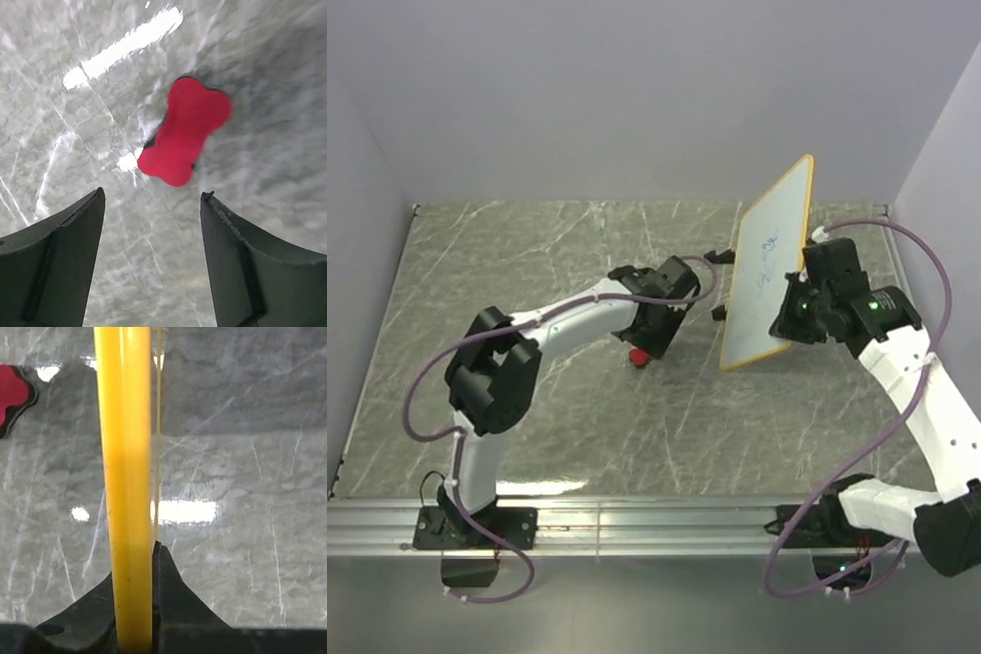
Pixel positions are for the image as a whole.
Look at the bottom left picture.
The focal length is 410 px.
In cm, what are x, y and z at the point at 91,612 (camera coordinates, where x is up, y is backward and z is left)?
(-2.6, -8.4, 1.5)

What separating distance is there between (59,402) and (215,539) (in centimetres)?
18.5

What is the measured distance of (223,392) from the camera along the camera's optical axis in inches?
12.58

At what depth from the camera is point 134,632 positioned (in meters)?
0.077

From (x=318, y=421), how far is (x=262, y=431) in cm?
4.1

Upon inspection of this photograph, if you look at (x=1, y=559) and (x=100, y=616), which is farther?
(x=1, y=559)

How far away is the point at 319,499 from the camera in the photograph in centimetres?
31.5

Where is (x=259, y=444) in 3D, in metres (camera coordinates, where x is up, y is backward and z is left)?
(0.036, -0.320, -0.076)

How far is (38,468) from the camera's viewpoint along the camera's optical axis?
0.389 metres

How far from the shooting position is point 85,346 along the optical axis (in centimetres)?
34.5

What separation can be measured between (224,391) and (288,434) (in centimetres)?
6.0

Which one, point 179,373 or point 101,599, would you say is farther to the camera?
point 179,373

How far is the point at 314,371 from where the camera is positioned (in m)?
0.296

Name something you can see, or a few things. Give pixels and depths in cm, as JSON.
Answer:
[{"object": "eraser", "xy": [2, 400], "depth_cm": 36.1}]

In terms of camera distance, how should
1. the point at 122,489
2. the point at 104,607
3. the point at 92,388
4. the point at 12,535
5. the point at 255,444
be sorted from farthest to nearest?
the point at 12,535, the point at 92,388, the point at 255,444, the point at 104,607, the point at 122,489

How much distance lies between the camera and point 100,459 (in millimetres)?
365

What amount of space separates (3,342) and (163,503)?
0.206 metres

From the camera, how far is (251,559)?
343mm
